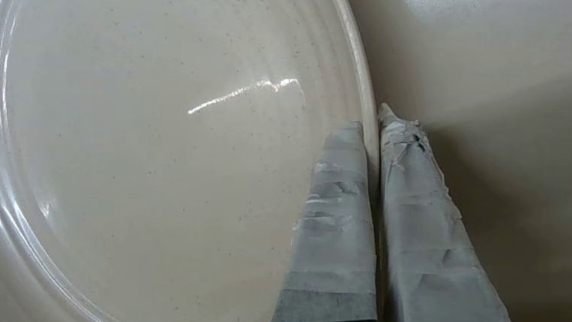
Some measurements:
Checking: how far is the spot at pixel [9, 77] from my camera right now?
Approx. 20.9cm
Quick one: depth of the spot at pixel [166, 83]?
Approx. 17.5cm
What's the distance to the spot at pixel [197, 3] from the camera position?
Approx. 16.2cm
